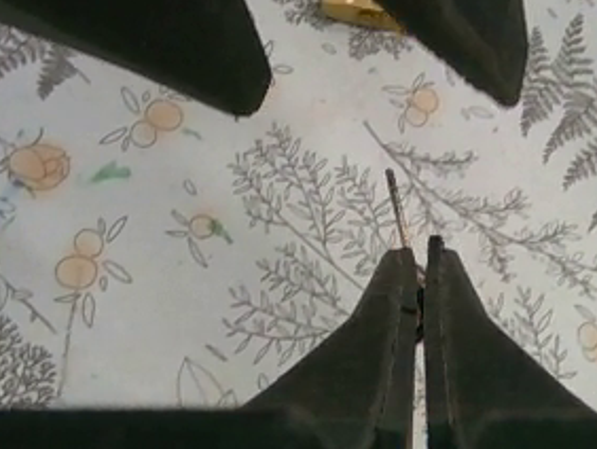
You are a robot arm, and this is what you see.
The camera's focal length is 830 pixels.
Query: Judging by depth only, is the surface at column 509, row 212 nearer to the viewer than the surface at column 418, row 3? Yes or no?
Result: no
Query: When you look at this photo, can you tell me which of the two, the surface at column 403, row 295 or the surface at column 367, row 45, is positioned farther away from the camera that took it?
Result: the surface at column 367, row 45
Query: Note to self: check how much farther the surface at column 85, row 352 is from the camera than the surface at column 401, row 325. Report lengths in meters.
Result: ~0.170 m
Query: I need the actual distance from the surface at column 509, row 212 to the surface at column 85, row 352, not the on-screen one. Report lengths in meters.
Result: ~0.150 m
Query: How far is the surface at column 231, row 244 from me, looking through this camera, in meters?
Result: ~0.289 m
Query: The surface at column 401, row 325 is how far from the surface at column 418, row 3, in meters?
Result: ~0.042 m
